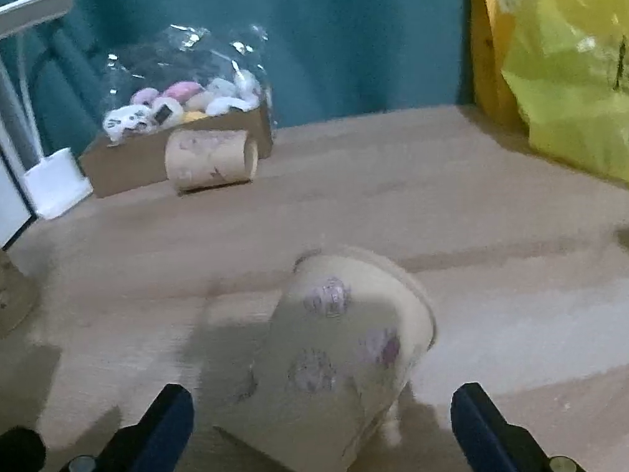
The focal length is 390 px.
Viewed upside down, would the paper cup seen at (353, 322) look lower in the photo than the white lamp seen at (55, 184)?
no
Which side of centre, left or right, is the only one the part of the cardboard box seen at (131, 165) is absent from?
right
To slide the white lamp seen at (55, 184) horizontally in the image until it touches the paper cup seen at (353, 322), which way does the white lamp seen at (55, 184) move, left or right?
right
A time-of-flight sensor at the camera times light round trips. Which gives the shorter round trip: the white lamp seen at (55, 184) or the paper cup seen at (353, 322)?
the paper cup
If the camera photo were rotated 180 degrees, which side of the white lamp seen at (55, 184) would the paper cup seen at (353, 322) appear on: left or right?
left
